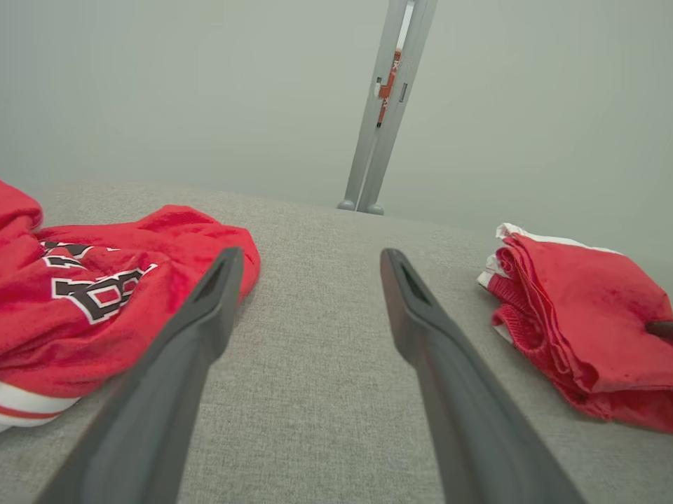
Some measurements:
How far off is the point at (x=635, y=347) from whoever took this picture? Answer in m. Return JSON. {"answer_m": 0.26}
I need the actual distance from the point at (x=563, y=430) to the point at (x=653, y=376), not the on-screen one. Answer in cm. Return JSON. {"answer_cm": 7}
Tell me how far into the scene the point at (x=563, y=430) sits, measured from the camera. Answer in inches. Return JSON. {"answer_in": 9}
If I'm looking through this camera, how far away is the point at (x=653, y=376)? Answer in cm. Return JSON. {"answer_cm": 23}
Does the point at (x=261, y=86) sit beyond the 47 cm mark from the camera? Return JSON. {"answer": true}
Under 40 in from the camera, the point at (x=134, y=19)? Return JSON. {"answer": true}
